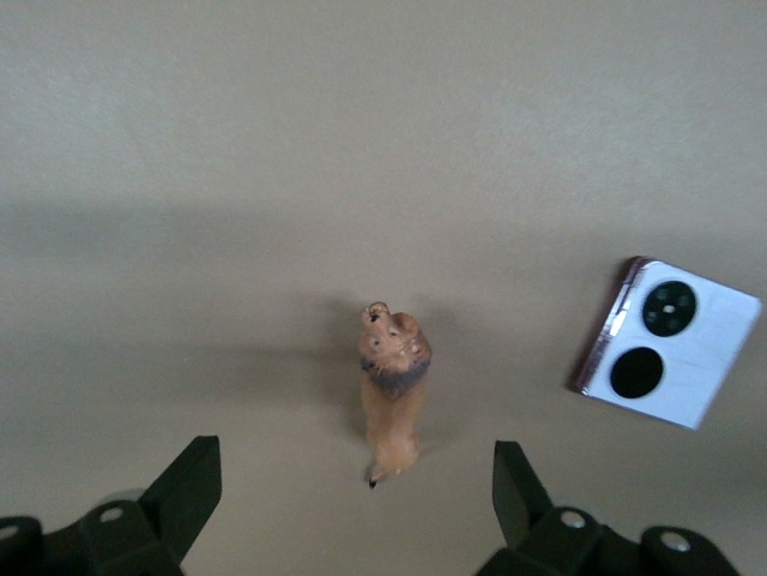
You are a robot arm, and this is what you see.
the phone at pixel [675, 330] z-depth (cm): 26
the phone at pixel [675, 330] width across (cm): 8
